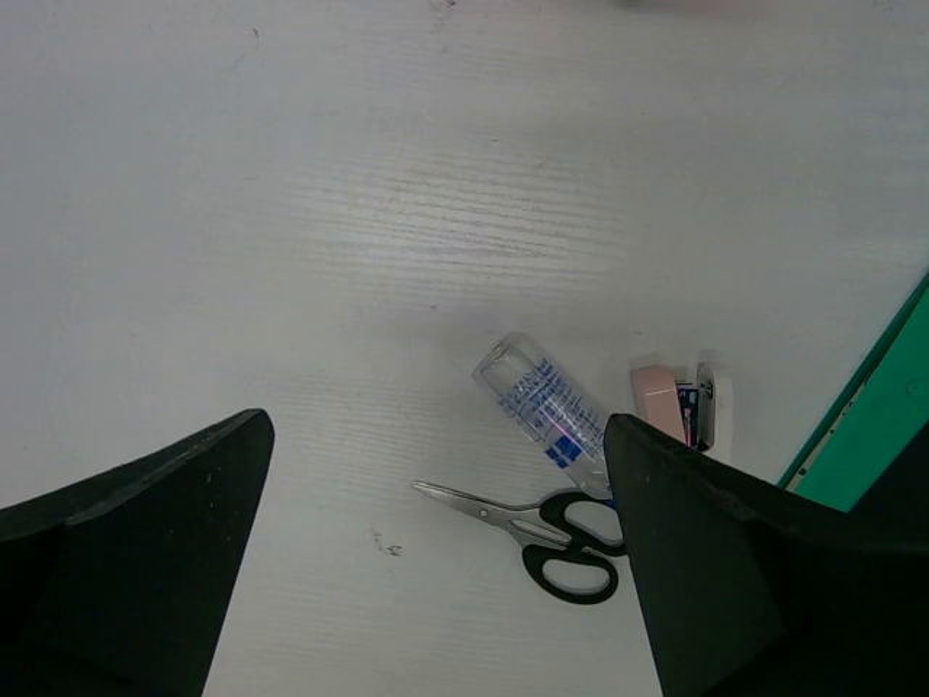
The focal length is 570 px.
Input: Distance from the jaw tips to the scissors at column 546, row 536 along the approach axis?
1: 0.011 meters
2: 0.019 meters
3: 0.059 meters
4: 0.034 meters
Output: 4
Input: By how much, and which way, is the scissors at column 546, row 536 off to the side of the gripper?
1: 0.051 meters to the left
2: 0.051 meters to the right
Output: 2
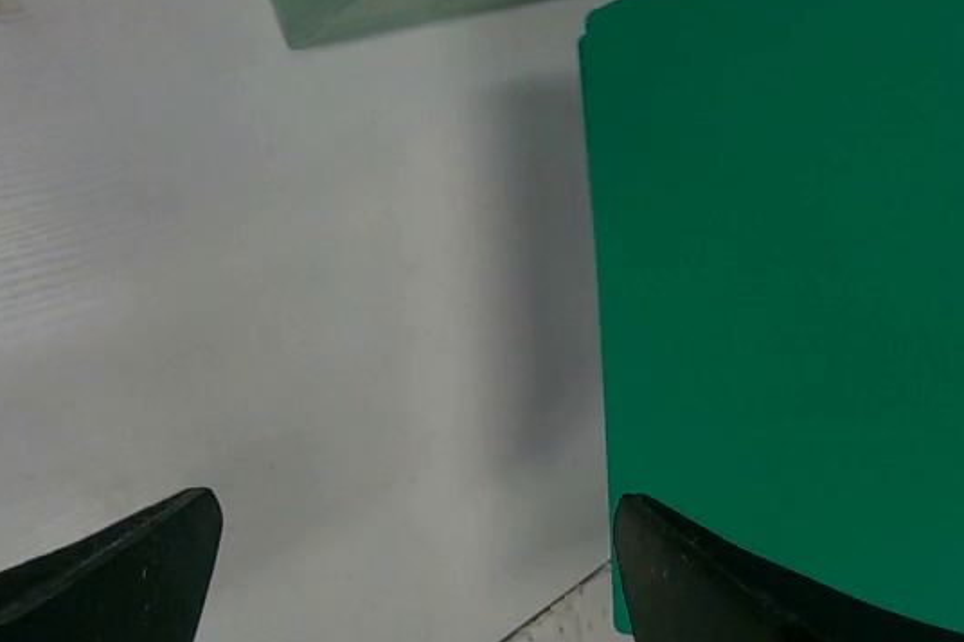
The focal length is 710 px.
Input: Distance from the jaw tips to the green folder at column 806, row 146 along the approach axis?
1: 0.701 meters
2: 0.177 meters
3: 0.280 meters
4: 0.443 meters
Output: 2
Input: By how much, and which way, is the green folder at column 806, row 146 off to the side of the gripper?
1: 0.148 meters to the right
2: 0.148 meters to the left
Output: 1
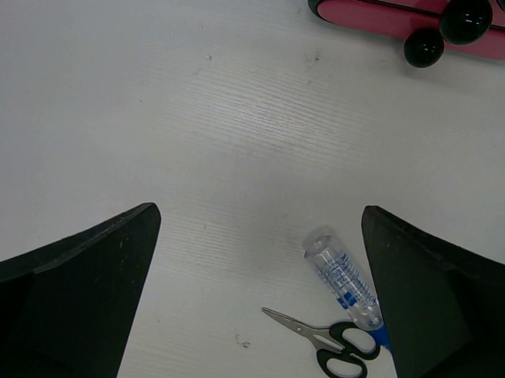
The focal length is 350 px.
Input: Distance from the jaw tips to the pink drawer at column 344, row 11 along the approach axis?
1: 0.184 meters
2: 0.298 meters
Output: 1
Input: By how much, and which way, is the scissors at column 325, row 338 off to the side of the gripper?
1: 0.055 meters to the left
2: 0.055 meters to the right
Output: 2
